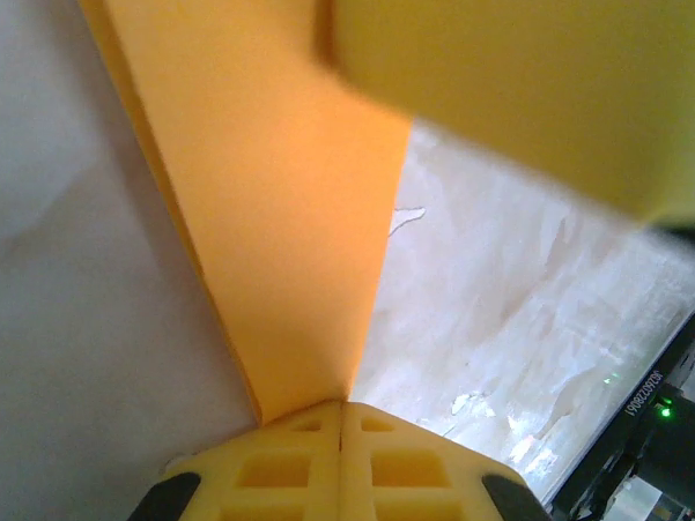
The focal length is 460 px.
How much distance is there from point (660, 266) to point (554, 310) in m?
0.112

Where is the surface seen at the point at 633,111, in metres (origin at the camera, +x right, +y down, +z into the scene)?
(0.021, -0.011, 0.033)

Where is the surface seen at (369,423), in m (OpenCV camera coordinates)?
(0.004, 0.030, 0.082)

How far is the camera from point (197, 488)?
60mm

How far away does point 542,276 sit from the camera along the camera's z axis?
13.7 cm

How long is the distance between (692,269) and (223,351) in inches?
12.03

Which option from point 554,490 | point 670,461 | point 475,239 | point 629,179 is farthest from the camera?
point 670,461

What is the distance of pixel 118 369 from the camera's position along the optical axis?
0.194ft

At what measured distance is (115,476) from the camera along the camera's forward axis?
2.55 inches

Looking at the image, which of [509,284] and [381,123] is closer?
[381,123]

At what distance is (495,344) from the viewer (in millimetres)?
133

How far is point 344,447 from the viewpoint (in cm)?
7.2

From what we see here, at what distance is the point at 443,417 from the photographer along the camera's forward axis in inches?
5.04

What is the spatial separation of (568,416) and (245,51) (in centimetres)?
22.4

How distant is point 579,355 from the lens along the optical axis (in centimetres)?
19.1

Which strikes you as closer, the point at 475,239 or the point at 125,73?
the point at 125,73

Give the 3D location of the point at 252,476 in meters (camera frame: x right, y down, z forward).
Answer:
(-0.015, 0.034, 0.070)

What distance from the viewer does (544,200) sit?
0.393ft

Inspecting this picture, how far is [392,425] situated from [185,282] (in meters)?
0.044

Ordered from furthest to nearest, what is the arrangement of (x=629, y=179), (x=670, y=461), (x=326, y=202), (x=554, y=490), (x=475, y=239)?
(x=670, y=461)
(x=554, y=490)
(x=475, y=239)
(x=326, y=202)
(x=629, y=179)

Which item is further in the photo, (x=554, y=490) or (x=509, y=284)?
(x=554, y=490)

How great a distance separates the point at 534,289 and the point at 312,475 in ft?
0.318

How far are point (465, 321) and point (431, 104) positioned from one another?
0.081 m
